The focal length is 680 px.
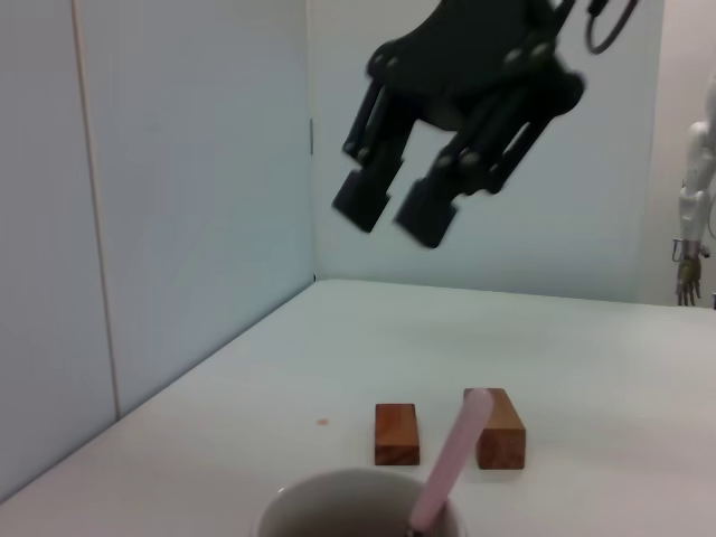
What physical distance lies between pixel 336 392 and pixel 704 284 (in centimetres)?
251.1

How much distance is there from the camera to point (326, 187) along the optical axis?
89.8 cm

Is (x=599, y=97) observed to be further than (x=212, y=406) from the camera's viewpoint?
Yes

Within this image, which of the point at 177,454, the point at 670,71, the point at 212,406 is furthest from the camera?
the point at 670,71

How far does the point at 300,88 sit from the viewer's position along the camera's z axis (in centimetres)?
84.4

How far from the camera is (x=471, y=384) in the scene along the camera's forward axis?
1.907 feet

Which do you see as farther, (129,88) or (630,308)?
(630,308)

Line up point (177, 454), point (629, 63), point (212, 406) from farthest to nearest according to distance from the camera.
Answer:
point (629, 63) → point (212, 406) → point (177, 454)

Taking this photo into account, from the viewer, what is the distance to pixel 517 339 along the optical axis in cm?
68.2

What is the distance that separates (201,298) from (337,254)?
304mm

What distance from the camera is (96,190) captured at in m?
0.50

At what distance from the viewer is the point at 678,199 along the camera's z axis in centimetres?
255.8

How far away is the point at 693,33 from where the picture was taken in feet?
7.85

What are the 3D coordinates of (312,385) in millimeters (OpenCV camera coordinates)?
(-33, 98, 587)

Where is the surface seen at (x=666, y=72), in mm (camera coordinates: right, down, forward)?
(1124, -711, 2451)

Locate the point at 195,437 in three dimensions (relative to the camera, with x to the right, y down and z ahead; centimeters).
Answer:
(-11.4, 12.3, 50.3)

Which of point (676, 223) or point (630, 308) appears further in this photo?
point (676, 223)

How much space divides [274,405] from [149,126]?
0.813 ft

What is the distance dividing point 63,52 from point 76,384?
0.754 ft

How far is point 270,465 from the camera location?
463 mm

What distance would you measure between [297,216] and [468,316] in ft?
0.83

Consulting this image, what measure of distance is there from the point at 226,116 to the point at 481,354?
0.34 m

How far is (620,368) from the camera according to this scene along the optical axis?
608mm
